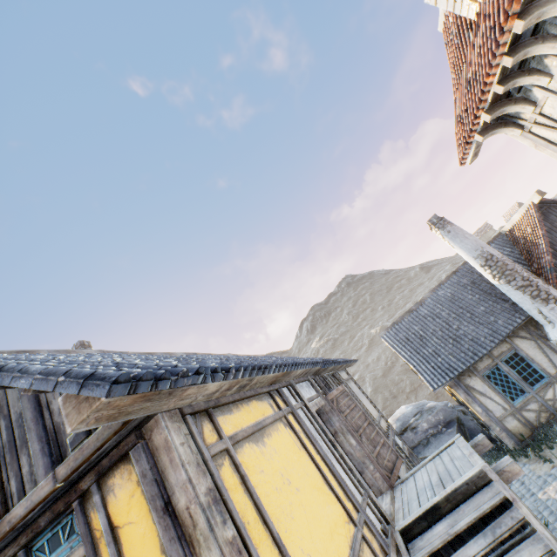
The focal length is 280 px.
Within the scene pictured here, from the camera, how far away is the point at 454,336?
1173 centimetres

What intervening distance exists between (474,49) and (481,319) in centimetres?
1011

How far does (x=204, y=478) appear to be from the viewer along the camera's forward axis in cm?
247

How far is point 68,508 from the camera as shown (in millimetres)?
2649

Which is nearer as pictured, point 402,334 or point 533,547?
point 533,547

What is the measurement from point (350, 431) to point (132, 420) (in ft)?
18.0

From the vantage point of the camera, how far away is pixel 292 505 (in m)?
3.14

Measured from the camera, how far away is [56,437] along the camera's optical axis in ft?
8.51

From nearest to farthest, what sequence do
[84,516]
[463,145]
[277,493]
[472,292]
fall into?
[84,516]
[277,493]
[463,145]
[472,292]

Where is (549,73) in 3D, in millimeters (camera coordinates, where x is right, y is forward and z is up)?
(3807, 3905, 2876)

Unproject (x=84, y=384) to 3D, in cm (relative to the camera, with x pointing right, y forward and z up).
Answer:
(-120, 173, -66)

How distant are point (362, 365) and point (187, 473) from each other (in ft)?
203

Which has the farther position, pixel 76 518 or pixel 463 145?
pixel 463 145

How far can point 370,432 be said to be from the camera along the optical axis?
6865 mm

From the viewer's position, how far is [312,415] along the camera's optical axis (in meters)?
5.49

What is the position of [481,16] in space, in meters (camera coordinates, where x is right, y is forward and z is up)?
(3.15, 4.31, 4.05)

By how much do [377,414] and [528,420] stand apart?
5106 millimetres

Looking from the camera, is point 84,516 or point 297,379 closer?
point 84,516

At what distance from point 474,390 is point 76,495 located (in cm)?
1266

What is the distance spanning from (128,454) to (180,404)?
0.67 m

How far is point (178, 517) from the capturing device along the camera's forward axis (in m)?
2.28

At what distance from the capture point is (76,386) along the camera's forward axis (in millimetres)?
1747

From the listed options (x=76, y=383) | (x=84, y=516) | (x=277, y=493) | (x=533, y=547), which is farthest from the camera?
(x=533, y=547)
